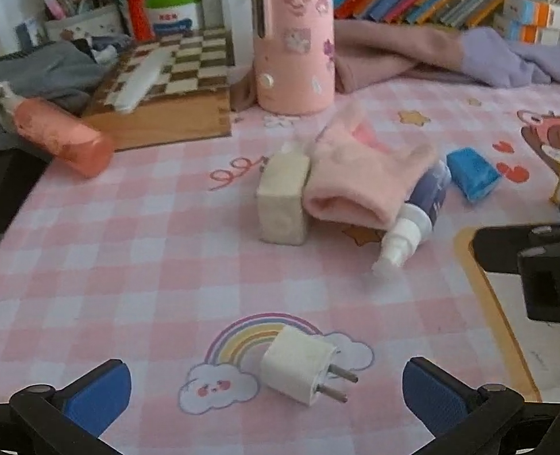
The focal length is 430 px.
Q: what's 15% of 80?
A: 12
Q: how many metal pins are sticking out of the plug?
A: There are two pins.
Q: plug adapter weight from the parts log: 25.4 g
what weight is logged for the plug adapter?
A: The plug adapter is logged at 25.4 g.
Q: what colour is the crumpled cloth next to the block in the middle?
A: Light pink
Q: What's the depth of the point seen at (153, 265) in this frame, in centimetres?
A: approximately 28 cm
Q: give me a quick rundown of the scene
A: A table with a pink and white checked cover printed with rainbows and clouds, with a two-pin plug sitting near the front between the gripper's fingertips. Behind it are a cream block, a crumpled pink cloth, a blue and white tube-shaped item and a small blue packet. A checkered board, a pink cylinder and some draped fabric are at the back.
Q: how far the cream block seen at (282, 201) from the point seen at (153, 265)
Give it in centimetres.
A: approximately 10 cm
